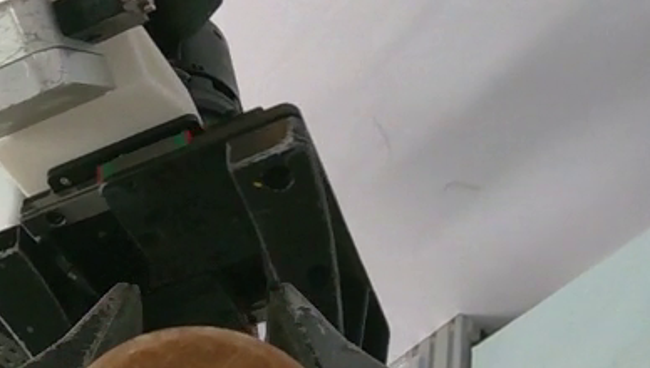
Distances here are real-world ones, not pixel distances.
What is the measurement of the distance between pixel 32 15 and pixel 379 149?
0.62 meters

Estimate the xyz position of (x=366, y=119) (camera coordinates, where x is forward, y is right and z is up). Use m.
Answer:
(0.752, 0.038, 0.065)

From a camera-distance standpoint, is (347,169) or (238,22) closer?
(238,22)

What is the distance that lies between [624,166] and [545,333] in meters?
0.18

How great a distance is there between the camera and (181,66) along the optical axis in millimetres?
262

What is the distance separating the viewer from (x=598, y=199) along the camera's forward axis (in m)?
0.76

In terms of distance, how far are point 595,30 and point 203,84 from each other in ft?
1.65

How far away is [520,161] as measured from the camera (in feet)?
2.46

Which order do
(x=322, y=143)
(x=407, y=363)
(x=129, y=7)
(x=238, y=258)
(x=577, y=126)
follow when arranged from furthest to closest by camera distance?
(x=407, y=363) > (x=322, y=143) > (x=577, y=126) > (x=238, y=258) > (x=129, y=7)

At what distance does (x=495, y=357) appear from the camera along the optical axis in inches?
29.19

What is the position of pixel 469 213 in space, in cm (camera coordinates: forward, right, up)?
(78.9, 14.7, -3.1)

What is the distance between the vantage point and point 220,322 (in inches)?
9.42

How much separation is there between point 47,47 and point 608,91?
627 millimetres

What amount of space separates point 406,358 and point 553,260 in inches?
8.26

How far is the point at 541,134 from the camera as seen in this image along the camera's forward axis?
0.73 meters

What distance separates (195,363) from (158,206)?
0.14m

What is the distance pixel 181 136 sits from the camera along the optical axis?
20.4cm

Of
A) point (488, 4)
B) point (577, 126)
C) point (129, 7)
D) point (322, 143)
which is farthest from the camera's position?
point (322, 143)

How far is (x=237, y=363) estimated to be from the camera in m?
0.07

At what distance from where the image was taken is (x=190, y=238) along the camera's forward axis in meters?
0.22

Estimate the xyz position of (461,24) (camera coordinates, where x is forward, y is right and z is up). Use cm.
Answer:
(68.7, 12.0, 14.4)

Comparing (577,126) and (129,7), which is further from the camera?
(577,126)

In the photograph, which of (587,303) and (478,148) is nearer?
(587,303)
